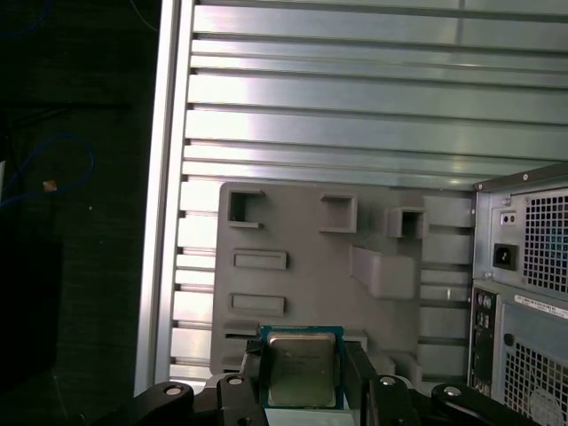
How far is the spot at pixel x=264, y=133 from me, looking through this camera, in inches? 15.1 inches
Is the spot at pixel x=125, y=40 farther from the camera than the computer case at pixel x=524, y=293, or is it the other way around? The spot at pixel x=125, y=40
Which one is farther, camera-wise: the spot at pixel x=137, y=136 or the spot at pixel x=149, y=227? The spot at pixel x=137, y=136
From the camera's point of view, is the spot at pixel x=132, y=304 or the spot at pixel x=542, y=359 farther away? The spot at pixel x=132, y=304
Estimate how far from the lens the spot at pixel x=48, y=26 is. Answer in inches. 50.6 inches
